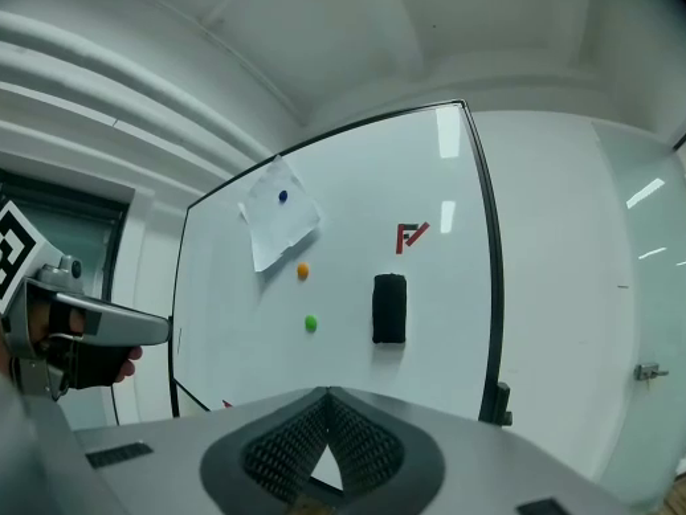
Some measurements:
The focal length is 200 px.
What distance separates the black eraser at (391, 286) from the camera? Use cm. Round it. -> From where the picture was taken, the black eraser at (391, 286) is about 32 cm away.
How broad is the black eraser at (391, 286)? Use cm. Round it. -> Edge to edge, the black eraser at (391, 286) spans 5 cm.
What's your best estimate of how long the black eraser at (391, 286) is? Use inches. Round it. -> The estimate for the length of the black eraser at (391, 286) is 4 in.
